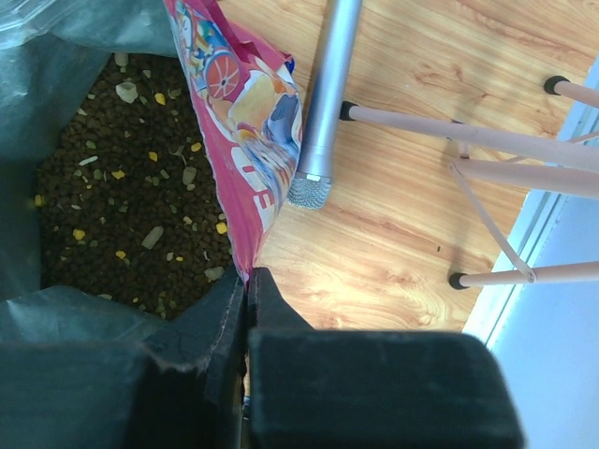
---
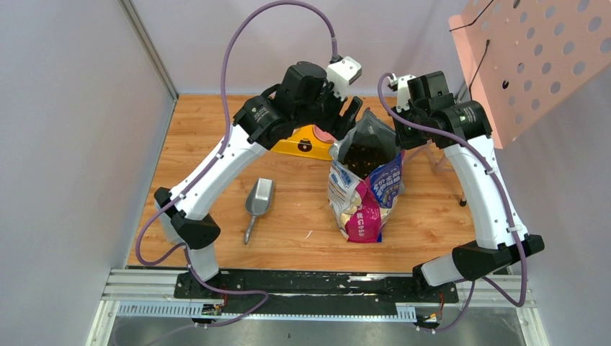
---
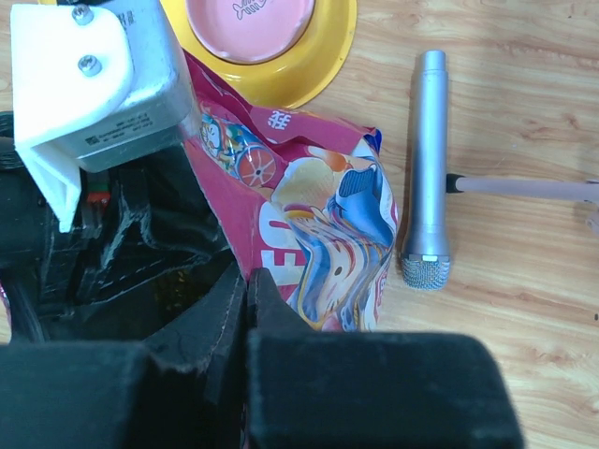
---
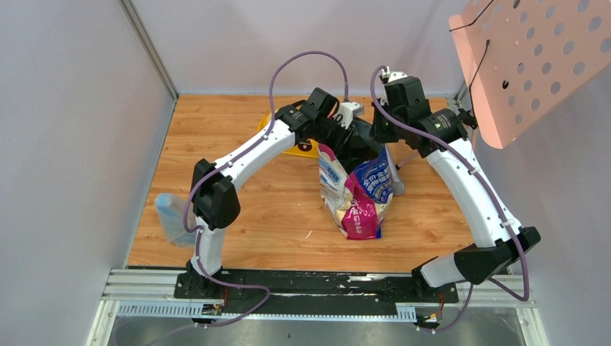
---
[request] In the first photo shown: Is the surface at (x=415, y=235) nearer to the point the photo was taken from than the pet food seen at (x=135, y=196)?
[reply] No
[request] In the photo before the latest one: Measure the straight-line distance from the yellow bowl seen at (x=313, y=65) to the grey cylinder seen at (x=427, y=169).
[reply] It comes to 15.4 centimetres.
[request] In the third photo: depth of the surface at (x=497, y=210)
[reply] 42.9 centimetres, roughly.
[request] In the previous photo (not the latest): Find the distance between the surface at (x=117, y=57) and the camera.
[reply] Close to 10.1 centimetres.
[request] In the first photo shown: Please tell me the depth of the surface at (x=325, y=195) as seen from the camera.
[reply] 41.6 centimetres or so.
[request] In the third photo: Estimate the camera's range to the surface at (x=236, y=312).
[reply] Estimated at 9.8 centimetres.
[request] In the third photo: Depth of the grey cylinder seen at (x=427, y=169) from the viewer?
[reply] I'd say 40.3 centimetres.
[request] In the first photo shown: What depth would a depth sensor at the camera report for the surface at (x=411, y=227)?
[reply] I'd say 47.8 centimetres.
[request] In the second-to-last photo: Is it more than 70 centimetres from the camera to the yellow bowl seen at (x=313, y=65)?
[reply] No
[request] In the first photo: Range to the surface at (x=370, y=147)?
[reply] Looks like 45.0 centimetres.
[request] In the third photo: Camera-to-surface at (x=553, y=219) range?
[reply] Its depth is about 42.6 centimetres.
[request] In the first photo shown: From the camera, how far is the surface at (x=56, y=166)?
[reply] The depth is 30.3 centimetres.
